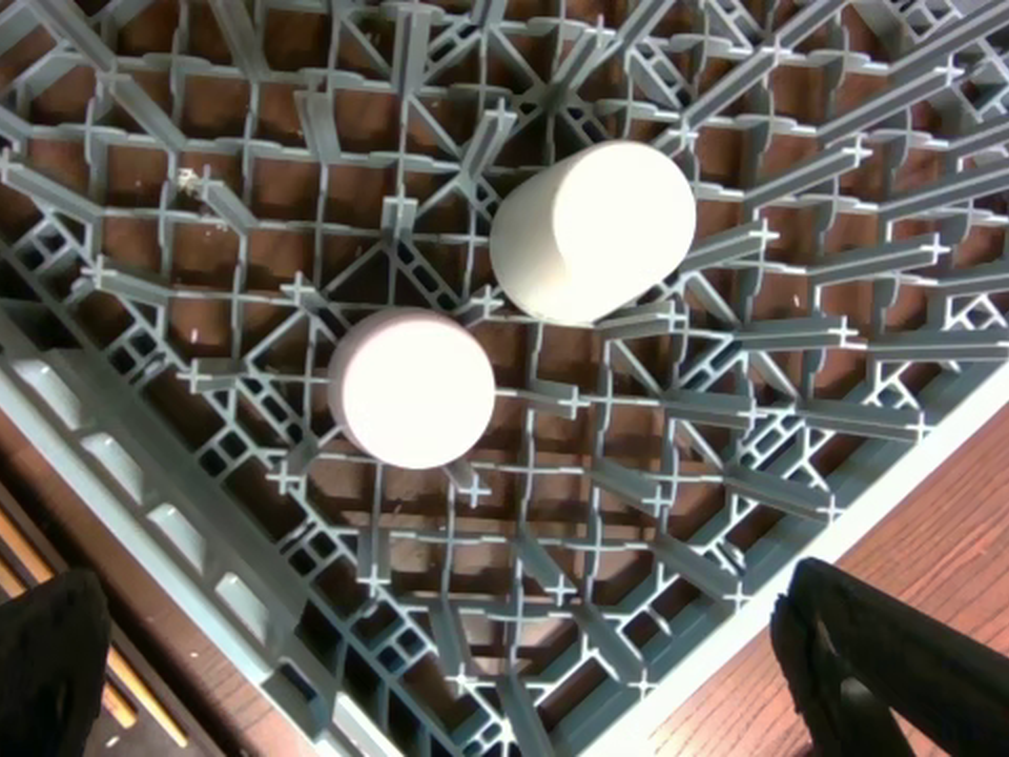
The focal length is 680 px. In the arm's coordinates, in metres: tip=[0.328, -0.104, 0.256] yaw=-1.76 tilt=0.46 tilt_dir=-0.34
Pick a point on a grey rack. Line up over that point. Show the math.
Grey rack: at (753, 343)
Where the gripper would land: (397, 458)
Offset right in the image ≈ 0.180 m
Offset up in the image ≈ 0.059 m
Image right, in the arm's axes = (cos(yaw), sin(yaw)) = (cos(-1.76), sin(-1.76)) = (-0.188, -0.982)
Image up, in the arm's axes = (-sin(yaw), cos(yaw)) = (0.982, -0.188)
Move = offset right × image right + offset up × image up = 0.180 × (-0.188, -0.982) + 0.059 × (0.982, -0.188) = (0.024, -0.188) m
New position = tip + move = (0.328, -0.104) + (0.024, -0.188) = (0.352, -0.292) m
Length of the move = √(0.024² + (-0.188)²) = 0.190 m
Lined up to begin with (within 0.02 m)? 0.190 ≥ 0.02, so no
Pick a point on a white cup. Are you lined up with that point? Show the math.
White cup: at (593, 223)
Where the gripper would land: (397, 458)
Offset right in the image ≈ 0.072 m
Offset up in the image ≈ 0.097 m
Image right, in the arm's axes = (cos(yaw), sin(yaw)) = (cos(-1.76), sin(-1.76)) = (-0.188, -0.982)
Image up, in the arm's axes = (-sin(yaw), cos(yaw)) = (0.982, -0.188)
Move = offset right × image right + offset up × image up = 0.072 × (-0.188, -0.982) + 0.097 × (0.982, -0.188) = (0.082, -0.089) m
New position = tip + move = (0.328, -0.104) + (0.082, -0.089) = (0.410, -0.193) m
Length of the move = √(0.082² + (-0.089)²) = 0.121 m
Lined up (within 0.02 m)? 0.121 ≥ 0.02, so no
